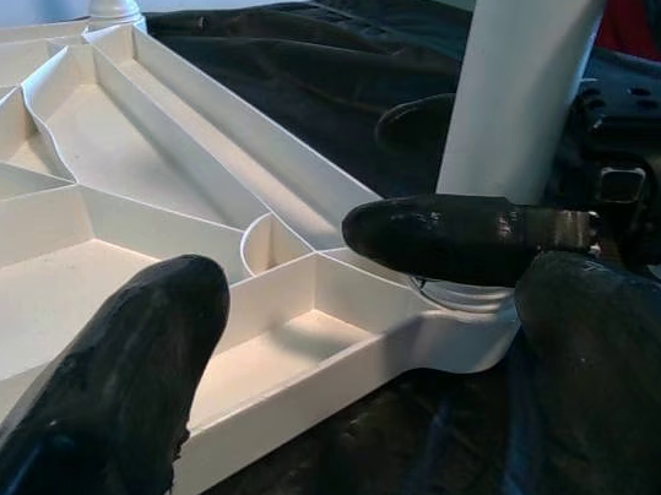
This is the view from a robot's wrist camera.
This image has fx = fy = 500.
Camera-to-surface at (x=204, y=363) range? Report lengths in inches.
3.6 in
As seen in the photo, which lies farther from the camera: the surface at (x=472, y=120) or the surface at (x=196, y=364)?
the surface at (x=472, y=120)
How long would a straight line from the surface at (x=228, y=428) to the surface at (x=196, y=364) be? Report lengths in inches.
2.0 in
